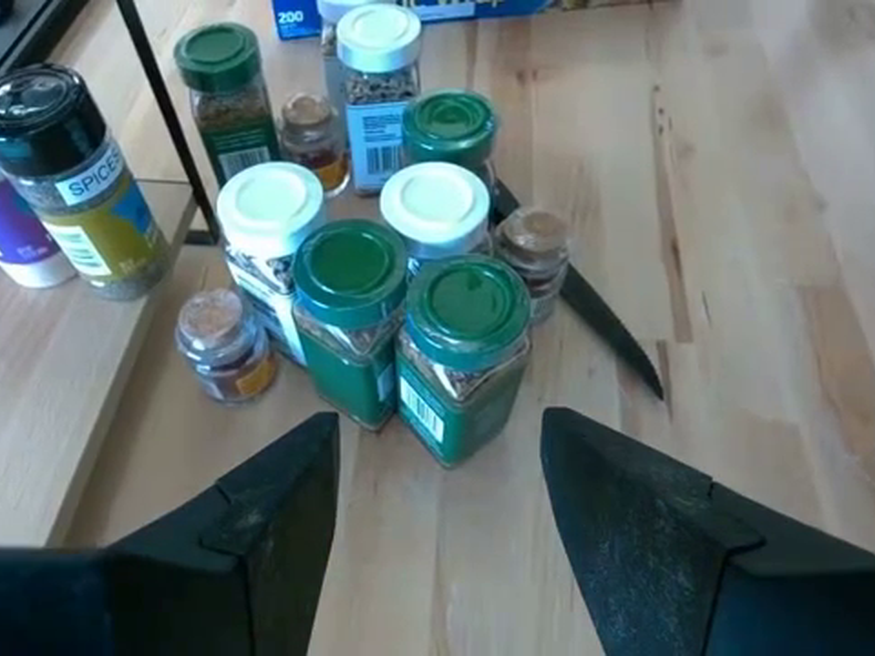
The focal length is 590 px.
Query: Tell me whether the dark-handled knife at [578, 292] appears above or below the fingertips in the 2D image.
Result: Above
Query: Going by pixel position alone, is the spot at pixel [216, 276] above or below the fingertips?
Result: Above
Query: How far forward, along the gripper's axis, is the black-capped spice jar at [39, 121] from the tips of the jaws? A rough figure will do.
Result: ~14 cm
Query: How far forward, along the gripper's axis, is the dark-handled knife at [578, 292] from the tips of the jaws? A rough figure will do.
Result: ~23 cm
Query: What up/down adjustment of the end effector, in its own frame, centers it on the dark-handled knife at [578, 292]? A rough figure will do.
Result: 4 cm down
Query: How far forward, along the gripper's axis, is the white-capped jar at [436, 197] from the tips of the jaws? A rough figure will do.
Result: ~15 cm
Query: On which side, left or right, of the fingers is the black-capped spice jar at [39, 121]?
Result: Left
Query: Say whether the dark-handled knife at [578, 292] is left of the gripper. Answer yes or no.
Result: No
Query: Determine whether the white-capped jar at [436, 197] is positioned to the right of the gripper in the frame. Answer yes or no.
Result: Yes
